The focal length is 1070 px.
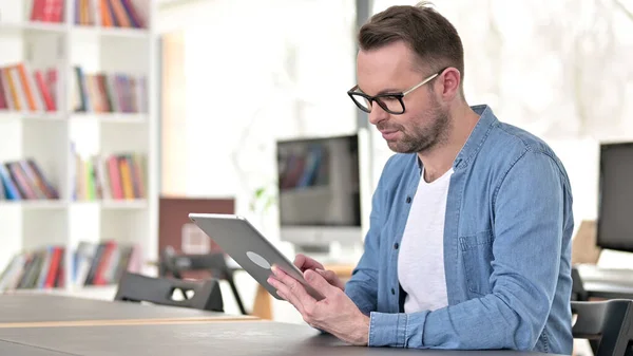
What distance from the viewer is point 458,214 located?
203 centimetres

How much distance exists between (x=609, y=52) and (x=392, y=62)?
348cm

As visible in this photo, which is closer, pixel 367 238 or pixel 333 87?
pixel 367 238

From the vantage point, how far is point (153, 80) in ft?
18.7

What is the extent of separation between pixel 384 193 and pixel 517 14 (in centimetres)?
348

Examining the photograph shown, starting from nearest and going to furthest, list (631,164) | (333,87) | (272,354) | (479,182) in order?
(272,354) < (479,182) < (631,164) < (333,87)

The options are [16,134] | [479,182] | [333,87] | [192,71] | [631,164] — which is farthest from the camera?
[192,71]

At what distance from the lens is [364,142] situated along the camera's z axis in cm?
538

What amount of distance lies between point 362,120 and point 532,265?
463 cm

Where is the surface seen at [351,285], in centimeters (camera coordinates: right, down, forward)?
(7, 22, 224)

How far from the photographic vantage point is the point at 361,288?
2.24m

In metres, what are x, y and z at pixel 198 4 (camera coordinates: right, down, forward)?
(-0.84, -1.24, 7.67)

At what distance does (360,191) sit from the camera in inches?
207

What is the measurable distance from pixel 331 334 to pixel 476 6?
410 cm

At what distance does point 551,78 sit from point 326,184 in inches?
49.5

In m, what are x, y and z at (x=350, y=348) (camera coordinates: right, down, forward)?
(0.06, 0.27, 1.72)

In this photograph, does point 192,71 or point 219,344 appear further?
point 192,71

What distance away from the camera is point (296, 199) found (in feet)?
18.4

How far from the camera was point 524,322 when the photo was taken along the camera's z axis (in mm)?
1772

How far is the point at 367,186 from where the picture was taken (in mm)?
5375

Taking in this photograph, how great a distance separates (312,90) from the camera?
22.4ft

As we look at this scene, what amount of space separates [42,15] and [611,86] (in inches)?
111

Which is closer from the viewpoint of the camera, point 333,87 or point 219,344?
point 219,344
